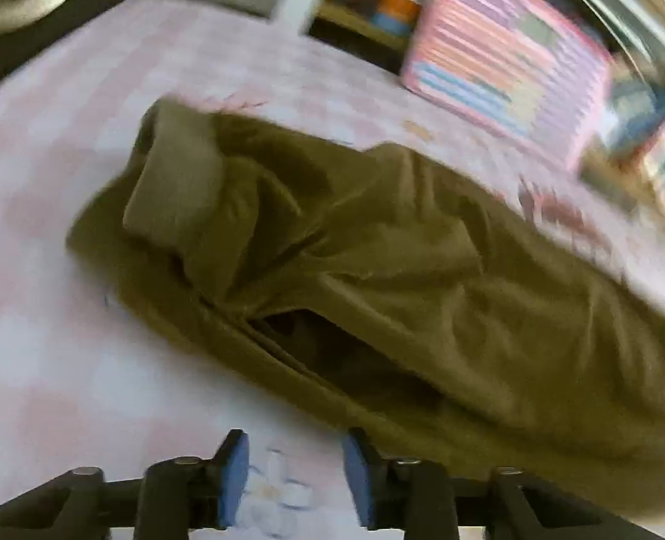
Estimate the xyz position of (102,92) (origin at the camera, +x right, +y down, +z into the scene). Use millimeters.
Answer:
(-159, -131, 285)

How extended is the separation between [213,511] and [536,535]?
64 millimetres

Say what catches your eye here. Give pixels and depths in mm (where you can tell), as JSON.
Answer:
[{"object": "olive-brown garment", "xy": [390, 285]}, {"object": "pink keyboard toy", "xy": [502, 61], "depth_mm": 540}]

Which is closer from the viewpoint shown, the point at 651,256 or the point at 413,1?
the point at 413,1

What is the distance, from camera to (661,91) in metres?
0.640

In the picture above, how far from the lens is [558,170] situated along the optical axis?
0.622 metres

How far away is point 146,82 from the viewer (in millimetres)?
316

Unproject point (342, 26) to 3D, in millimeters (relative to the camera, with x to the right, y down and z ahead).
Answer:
(18, -322, 554)

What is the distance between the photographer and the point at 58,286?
0.178 metres

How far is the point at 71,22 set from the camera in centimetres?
32.9

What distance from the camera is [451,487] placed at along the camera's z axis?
3.34 inches

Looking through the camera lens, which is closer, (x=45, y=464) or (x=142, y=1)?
(x=45, y=464)

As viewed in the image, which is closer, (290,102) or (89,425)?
(89,425)

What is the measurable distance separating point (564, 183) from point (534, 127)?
0.294 feet

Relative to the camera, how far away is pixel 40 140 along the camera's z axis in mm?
230

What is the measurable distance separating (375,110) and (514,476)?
0.409 metres

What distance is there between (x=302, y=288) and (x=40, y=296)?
11.3 centimetres

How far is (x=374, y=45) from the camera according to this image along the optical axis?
582 mm
